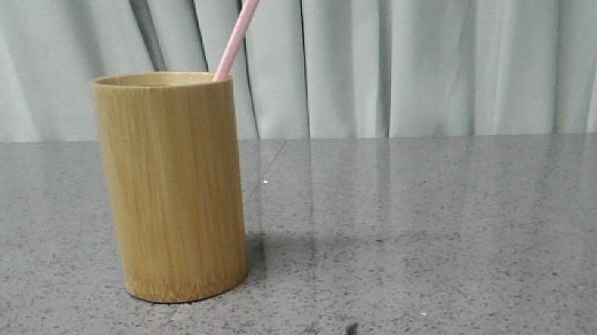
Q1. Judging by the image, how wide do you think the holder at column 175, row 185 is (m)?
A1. 0.076 m

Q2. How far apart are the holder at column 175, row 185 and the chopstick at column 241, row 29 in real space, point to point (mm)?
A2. 100 mm

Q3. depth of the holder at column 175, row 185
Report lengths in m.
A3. 0.321 m

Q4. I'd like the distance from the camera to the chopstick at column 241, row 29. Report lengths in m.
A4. 0.330 m

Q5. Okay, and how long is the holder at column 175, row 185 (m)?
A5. 0.151 m

